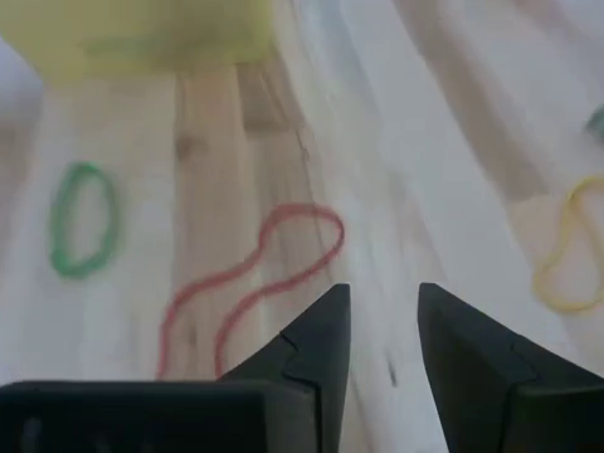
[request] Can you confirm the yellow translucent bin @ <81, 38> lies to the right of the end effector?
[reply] no
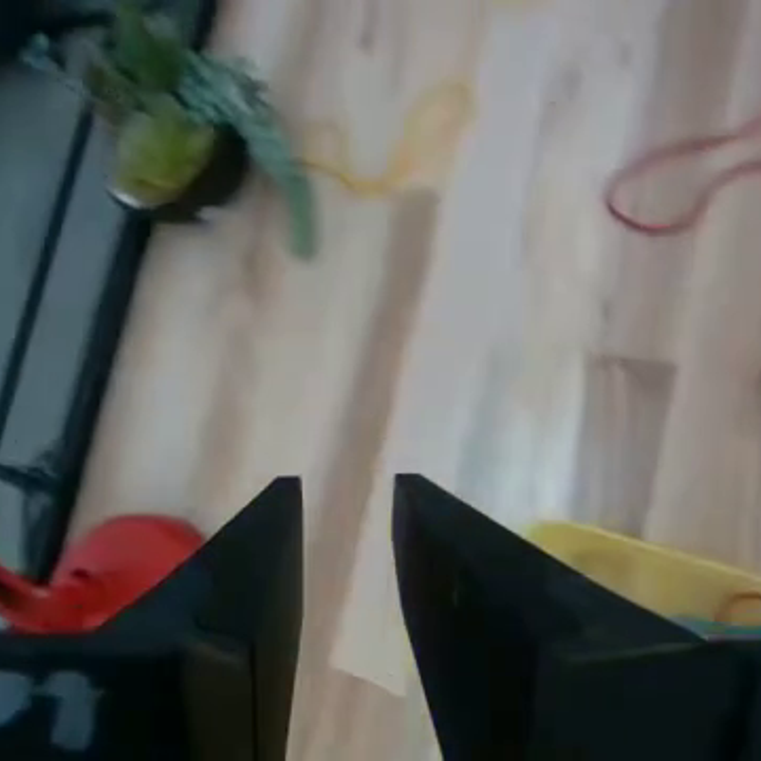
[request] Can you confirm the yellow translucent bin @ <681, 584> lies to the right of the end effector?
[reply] yes
